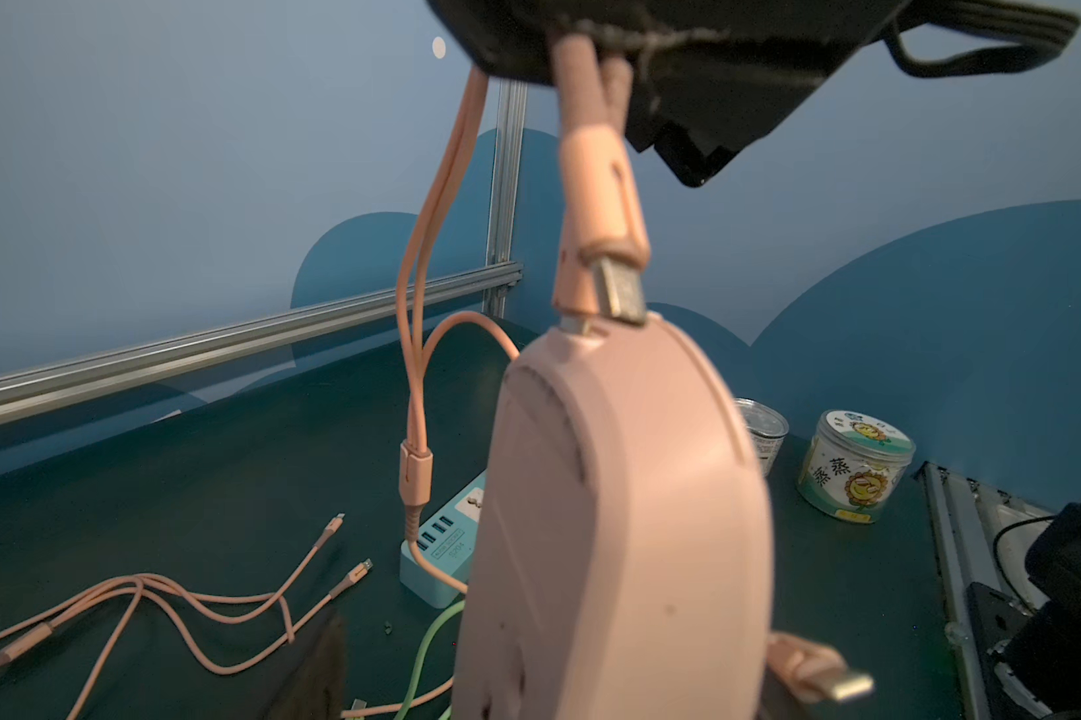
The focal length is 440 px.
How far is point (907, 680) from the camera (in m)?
0.33
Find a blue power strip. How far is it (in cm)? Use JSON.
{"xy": [447, 534], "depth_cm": 34.5}
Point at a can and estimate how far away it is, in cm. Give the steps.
Location: (860, 454)
Edge pixels: (836, 517), (873, 417)
Apparent span = sqrt((873 - 836)^2 + (517 - 417)^2) = 107 px
Real span ≈ 10.7 cm
Depth = focal length * real span / apparent span = 440 * 10.7 / 107 = 44.0 cm
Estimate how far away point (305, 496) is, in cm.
39.7
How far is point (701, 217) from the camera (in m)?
0.64
